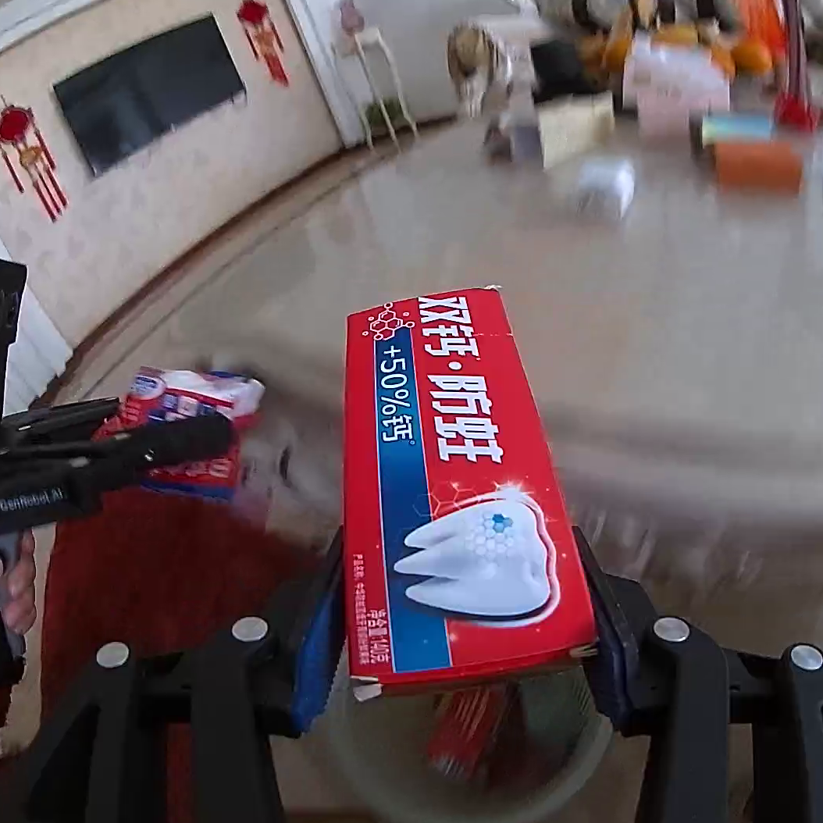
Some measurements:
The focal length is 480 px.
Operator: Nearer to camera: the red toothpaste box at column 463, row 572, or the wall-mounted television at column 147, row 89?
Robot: red toothpaste box
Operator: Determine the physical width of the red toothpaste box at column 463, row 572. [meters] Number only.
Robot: 0.048
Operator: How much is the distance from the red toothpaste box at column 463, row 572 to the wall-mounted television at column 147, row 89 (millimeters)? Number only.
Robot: 3482
